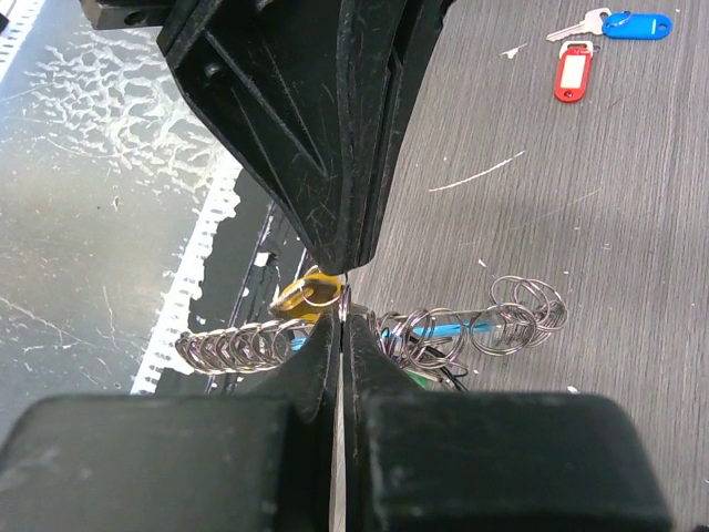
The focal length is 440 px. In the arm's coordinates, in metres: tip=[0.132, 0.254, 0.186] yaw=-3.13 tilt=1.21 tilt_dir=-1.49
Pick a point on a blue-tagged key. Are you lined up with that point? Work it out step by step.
Blue-tagged key: pixel (626, 24)
Spot straight below the gripper: (391, 374)
Gap right in the picture ≈ 0.202 m
Gap up in the picture ≈ 0.269 m
Picture right, in the arm's axes = (cos(yaw), sin(yaw)) = (cos(-3.13), sin(-3.13)) = (-1.000, -0.012)
Picture up, in the arm's axes = (-sin(yaw), cos(yaw)) = (0.012, -1.000)
Move = gap right × picture right + gap up × picture up = 0.202 × (-1.000, -0.012) + 0.269 × (0.012, -1.000) = (-0.199, -0.271) m
Goal = tip + move = (0.132, 0.254) + (-0.199, -0.271) = (-0.067, -0.017) m
Distance to move = √((-0.199)² + (-0.271)²) = 0.336 m
Lined up (within 0.02 m)? 0.336 ≥ 0.02, so no
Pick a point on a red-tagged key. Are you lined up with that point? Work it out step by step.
Red-tagged key: pixel (577, 52)
Spot straight below the gripper: (391, 374)
Gap right in the picture ≈ 0.162 m
Gap up in the picture ≈ 0.248 m
Picture right, in the arm's axes = (cos(yaw), sin(yaw)) = (cos(-3.13), sin(-3.13)) = (-1.000, -0.012)
Picture up, in the arm's axes = (-sin(yaw), cos(yaw)) = (0.012, -1.000)
Move = gap right × picture right + gap up × picture up = 0.162 × (-1.000, -0.012) + 0.248 × (0.012, -1.000) = (-0.159, -0.250) m
Goal = tip + move = (0.132, 0.254) + (-0.159, -0.250) = (-0.027, 0.004) m
Distance to move = √((-0.159)² + (-0.250)²) = 0.296 m
Lined up (within 0.02 m)? 0.296 ≥ 0.02, so no
